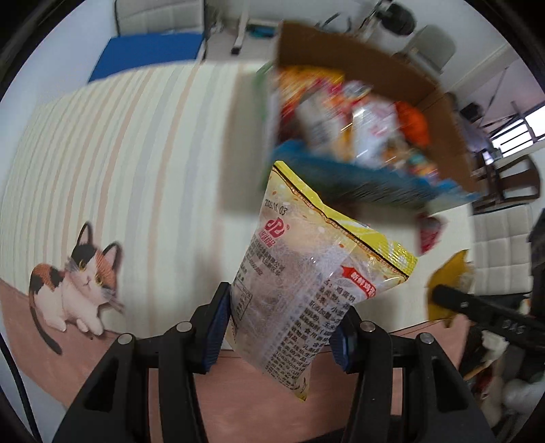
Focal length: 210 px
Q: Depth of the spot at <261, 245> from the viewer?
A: 0.095 m.
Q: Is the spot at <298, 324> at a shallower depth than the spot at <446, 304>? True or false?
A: True.
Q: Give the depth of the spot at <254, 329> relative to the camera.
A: 0.096 m.
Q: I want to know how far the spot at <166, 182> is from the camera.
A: 0.253 m.
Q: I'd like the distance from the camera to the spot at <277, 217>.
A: 0.091 m.
